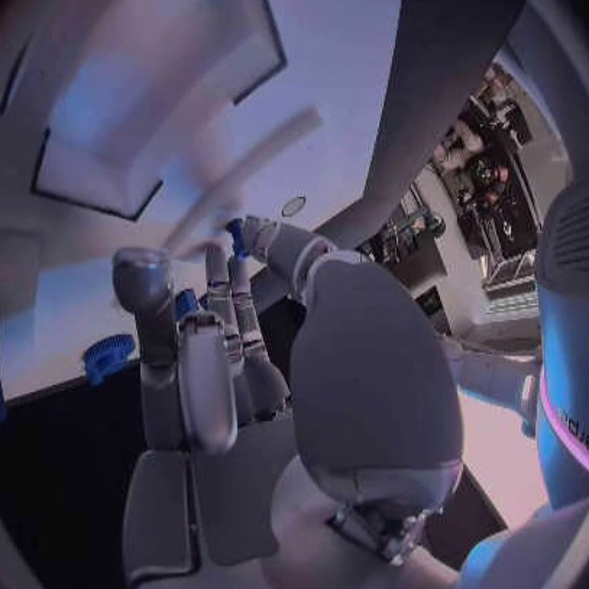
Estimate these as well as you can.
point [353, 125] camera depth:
4 in
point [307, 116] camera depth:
3 in
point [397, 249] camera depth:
54 in
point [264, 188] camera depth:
4 in
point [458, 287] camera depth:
85 in
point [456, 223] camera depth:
83 in
